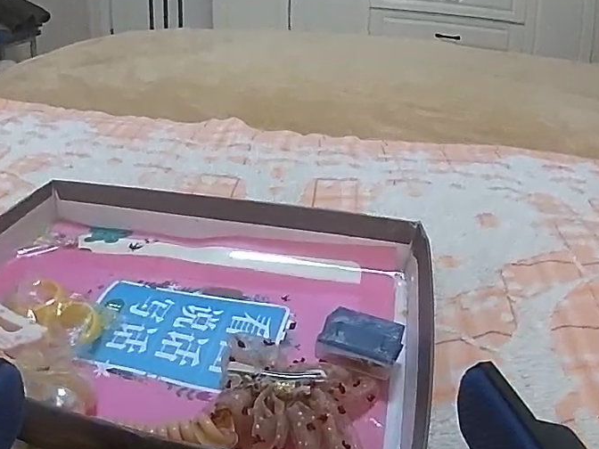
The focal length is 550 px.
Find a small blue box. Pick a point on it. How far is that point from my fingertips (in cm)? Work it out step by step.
Where the fingertips would meet: at (245, 368), depth: about 12.9 cm
Small blue box: at (357, 337), depth: about 27.9 cm
Forward = object depth - fingertip depth = 27.9 - 12.9 = 15.0 cm
Right of the fingertips: about 6.0 cm
Down from the fingertips: about 2.6 cm
Straight-line distance = sqrt(forward^2 + right^2 + down^2) = sqrt(15.0^2 + 6.0^2 + 2.6^2) = 16.4 cm
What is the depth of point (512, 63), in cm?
133.3
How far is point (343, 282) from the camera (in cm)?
37.2
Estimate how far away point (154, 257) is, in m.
0.402
